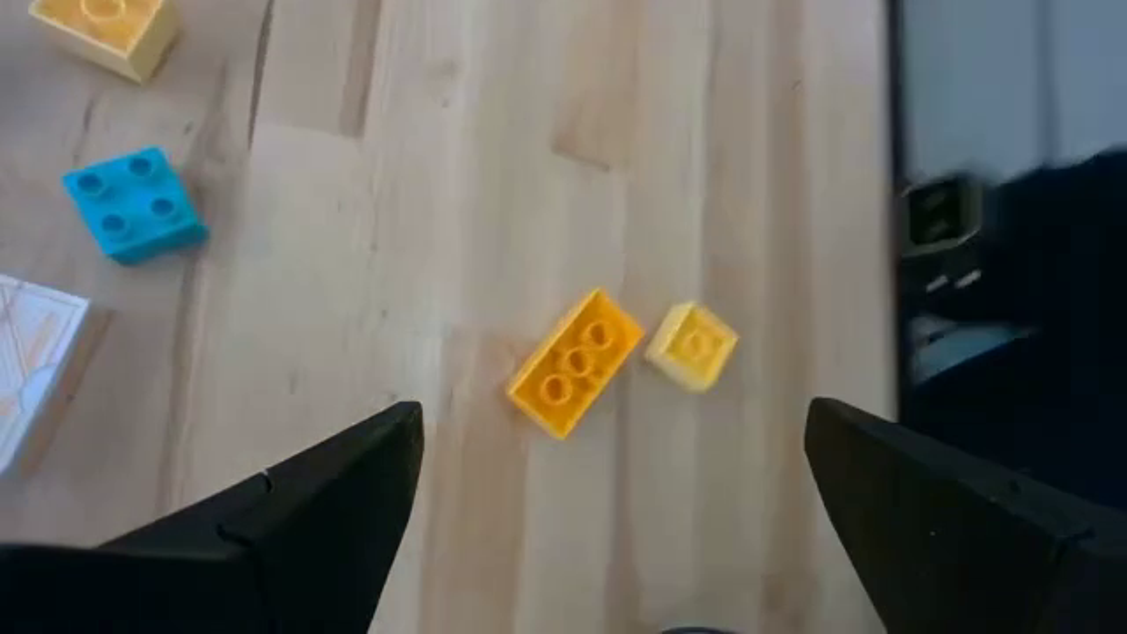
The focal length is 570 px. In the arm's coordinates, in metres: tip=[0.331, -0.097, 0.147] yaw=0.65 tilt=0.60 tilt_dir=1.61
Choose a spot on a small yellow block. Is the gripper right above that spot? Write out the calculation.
Small yellow block: pixel (692, 344)
Spot straight below the gripper: (463, 410)
Offset right in the image ≈ 0.109 m
Offset up in the image ≈ 0.031 m
Image right, in the arm's axes = (cos(yaw), sin(yaw)) = (cos(0.65), sin(0.65)) = (0.796, 0.605)
Image up, in the arm's axes = (-sin(yaw), cos(yaw)) = (-0.605, 0.796)
Move = offset right * image right + offset up * image up = 0.109 * (0.796, 0.605) + 0.031 * (-0.605, 0.796) = (0.068, 0.091) m
Target = tip + move = (0.331, -0.097) + (0.068, 0.091) = (0.399, -0.006) m
Length of the move = sqrt(0.068^2 + 0.091^2) = 0.114 m
Lined up (within 0.02 m)? 0.114 >= 0.02, so no
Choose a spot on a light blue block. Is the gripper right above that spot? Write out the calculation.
Light blue block: pixel (134, 201)
Spot straight below the gripper: (463, 410)
Offset right in the image ≈ -0.125 m
Offset up in the image ≈ 0.076 m
Image right, in the arm's axes = (cos(yaw), sin(yaw)) = (cos(0.65), sin(0.65)) = (0.796, 0.605)
Image up, in the arm's axes = (-sin(yaw), cos(yaw)) = (-0.605, 0.796)
Move = offset right * image right + offset up * image up = -0.125 * (0.796, 0.605) + 0.076 * (-0.605, 0.796) = (-0.145, -0.015) m
Target = tip + move = (0.331, -0.097) + (-0.145, -0.015) = (0.186, -0.112) m
Length of the move = sqrt((-0.145)^2 + (-0.015)^2) = 0.146 m
Lined up (within 0.02 m)? 0.146 >= 0.02, so no
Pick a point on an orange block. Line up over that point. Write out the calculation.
Orange block: pixel (576, 363)
Spot straight below the gripper: (463, 410)
Offset right in the image ≈ 0.047 m
Offset up in the image ≈ 0.021 m
Image right, in the arm's axes = (cos(yaw), sin(yaw)) = (cos(0.65), sin(0.65)) = (0.796, 0.605)
Image up, in the arm's axes = (-sin(yaw), cos(yaw)) = (-0.605, 0.796)
Move = offset right * image right + offset up * image up = 0.047 * (0.796, 0.605) + 0.021 * (-0.605, 0.796) = (0.025, 0.045) m
Target = tip + move = (0.331, -0.097) + (0.025, 0.045) = (0.356, -0.052) m
Length of the move = sqrt(0.025^2 + 0.045^2) = 0.051 m
Lined up to begin with (within 0.02 m)? 0.051 >= 0.02, so no
